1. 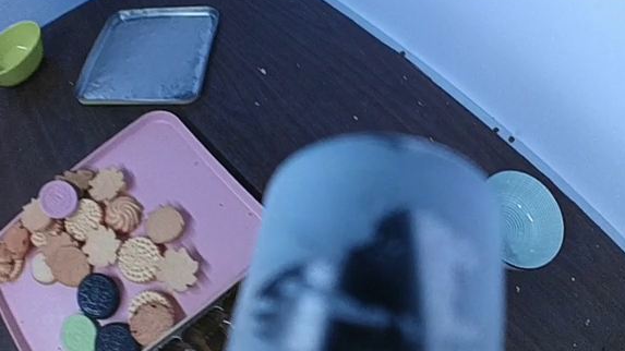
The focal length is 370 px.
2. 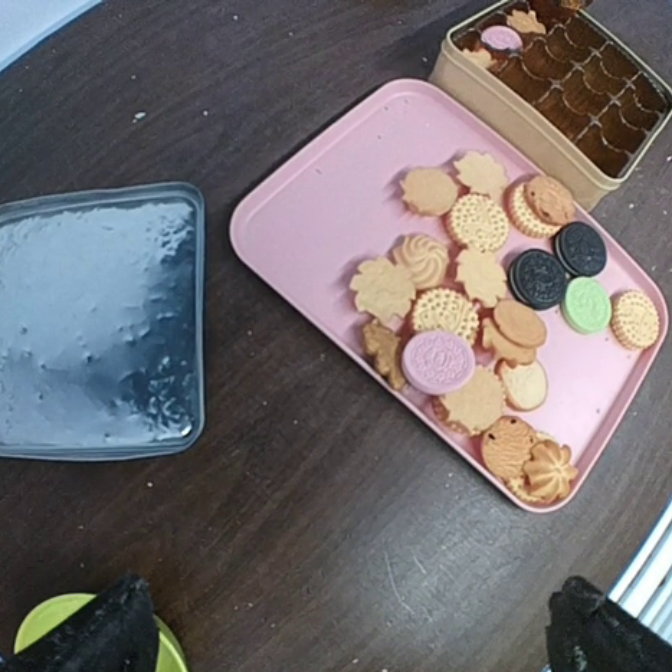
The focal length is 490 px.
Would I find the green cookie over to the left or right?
Right.

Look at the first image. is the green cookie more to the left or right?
Left.

